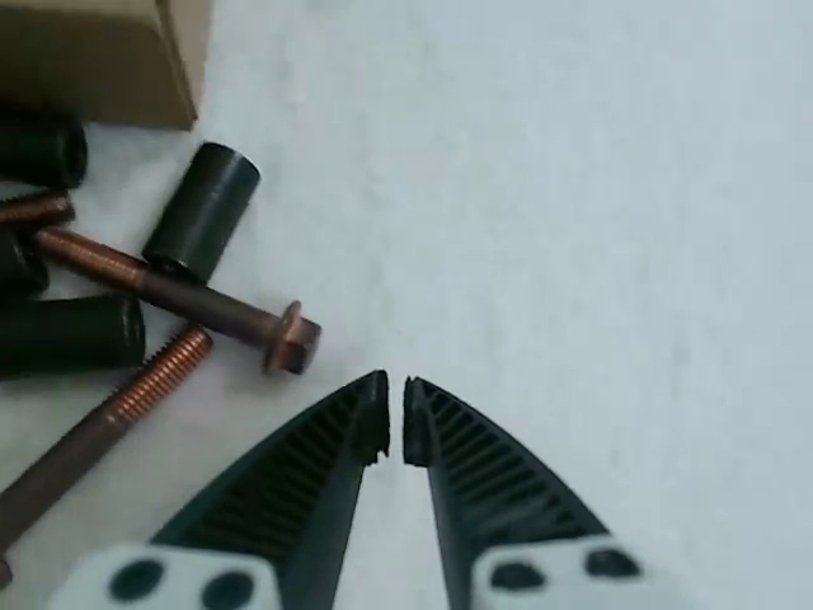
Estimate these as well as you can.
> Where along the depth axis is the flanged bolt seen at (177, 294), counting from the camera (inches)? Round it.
About 5 inches.
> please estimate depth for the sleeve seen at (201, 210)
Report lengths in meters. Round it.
About 0.14 meters.
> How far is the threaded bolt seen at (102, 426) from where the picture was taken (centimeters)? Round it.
About 13 centimeters.
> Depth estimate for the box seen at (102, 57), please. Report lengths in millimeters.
About 128 millimeters.
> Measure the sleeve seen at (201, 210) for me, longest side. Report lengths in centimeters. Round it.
About 3 centimeters.
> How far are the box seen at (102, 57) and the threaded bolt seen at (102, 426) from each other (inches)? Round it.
About 3 inches.
